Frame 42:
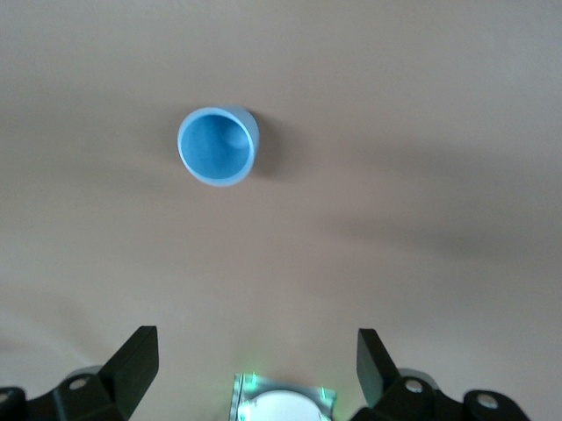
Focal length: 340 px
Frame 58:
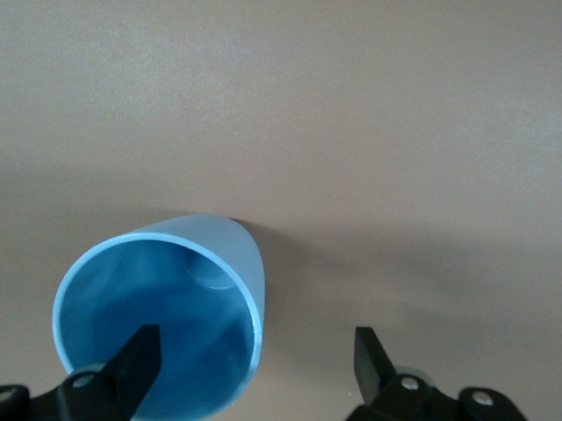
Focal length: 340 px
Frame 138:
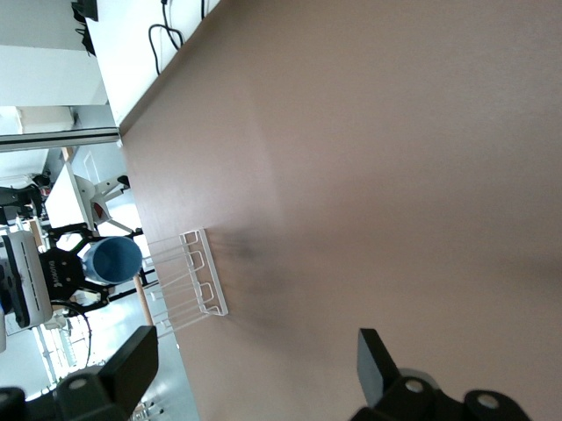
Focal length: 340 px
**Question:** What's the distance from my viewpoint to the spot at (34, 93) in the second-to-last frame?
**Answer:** 212 mm

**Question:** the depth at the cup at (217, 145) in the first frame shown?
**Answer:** 430 mm

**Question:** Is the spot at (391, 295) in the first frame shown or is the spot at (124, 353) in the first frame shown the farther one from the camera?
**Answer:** The spot at (391, 295) in the first frame shown

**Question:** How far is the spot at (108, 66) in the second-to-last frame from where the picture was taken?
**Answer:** 208 mm

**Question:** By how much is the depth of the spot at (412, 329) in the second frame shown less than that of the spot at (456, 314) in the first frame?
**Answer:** 299 mm

